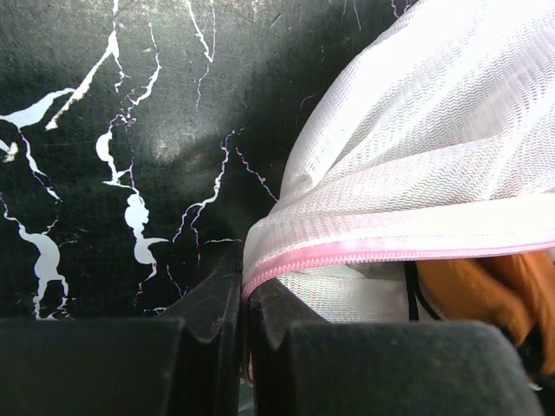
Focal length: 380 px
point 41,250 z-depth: 12.2 cm.
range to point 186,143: 13.5 cm.
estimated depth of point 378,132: 12.1 cm.
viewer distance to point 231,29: 13.0 cm.
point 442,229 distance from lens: 10.2 cm.
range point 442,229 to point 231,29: 9.4 cm.
